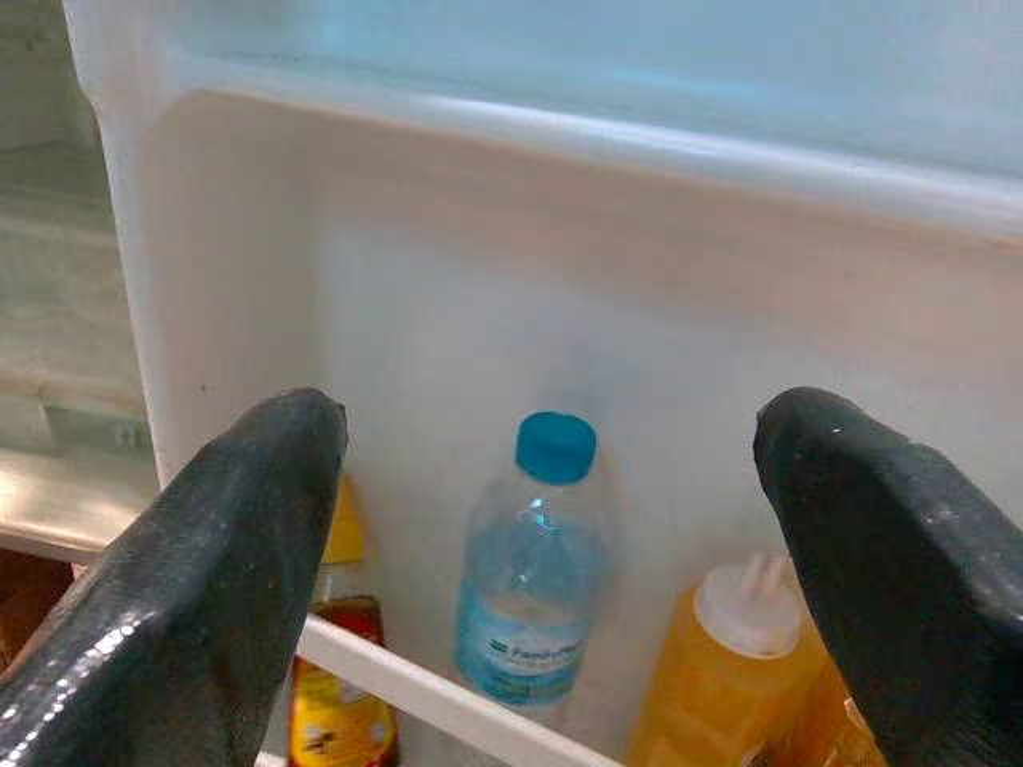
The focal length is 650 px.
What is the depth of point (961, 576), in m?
0.060
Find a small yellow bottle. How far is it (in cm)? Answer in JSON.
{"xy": [740, 659], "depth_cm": 23.1}
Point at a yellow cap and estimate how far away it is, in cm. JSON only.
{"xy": [346, 547], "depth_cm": 31.8}
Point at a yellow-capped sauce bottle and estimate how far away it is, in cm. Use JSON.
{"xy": [342, 727], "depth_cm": 30.2}
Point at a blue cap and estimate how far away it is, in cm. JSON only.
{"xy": [555, 448], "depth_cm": 23.9}
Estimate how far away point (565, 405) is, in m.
0.260
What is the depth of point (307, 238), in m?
0.265
